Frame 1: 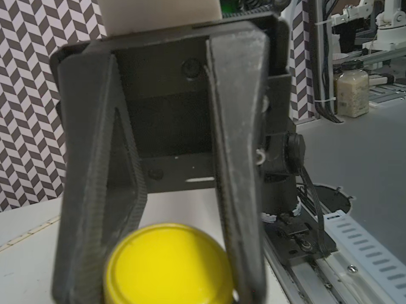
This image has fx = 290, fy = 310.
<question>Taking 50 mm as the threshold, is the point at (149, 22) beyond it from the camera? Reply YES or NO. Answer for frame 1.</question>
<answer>YES</answer>
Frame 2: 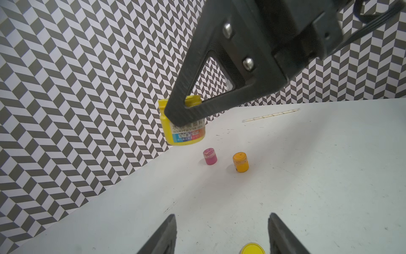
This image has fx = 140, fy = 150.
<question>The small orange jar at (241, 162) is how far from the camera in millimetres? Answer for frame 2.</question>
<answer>324</answer>
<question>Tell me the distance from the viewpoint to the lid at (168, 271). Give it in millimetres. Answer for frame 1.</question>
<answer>70</answer>
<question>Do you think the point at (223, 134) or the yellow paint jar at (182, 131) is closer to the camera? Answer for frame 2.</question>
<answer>yellow paint jar at (182, 131)</answer>
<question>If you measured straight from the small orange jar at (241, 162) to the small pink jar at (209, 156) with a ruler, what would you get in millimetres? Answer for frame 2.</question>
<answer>103</answer>
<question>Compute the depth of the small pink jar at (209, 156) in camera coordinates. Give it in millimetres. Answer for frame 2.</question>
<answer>394</answer>
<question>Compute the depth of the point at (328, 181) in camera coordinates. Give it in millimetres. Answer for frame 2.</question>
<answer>247</answer>
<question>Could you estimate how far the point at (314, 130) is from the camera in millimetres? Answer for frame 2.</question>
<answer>389</answer>
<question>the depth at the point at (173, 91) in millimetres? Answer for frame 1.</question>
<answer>111</answer>
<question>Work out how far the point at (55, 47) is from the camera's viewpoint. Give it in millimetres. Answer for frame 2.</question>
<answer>369</answer>
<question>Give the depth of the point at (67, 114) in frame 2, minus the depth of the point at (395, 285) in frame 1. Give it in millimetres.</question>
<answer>70</answer>
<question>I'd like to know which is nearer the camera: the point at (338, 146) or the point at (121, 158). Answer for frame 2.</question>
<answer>point at (338, 146)</answer>
